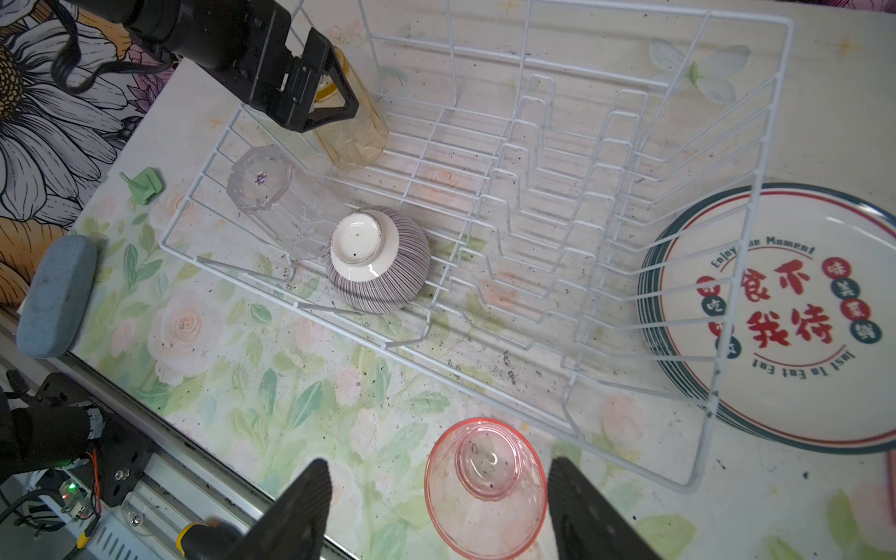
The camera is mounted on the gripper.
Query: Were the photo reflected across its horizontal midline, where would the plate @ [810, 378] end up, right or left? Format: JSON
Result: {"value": "right"}
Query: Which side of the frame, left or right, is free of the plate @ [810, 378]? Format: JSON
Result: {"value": "left"}
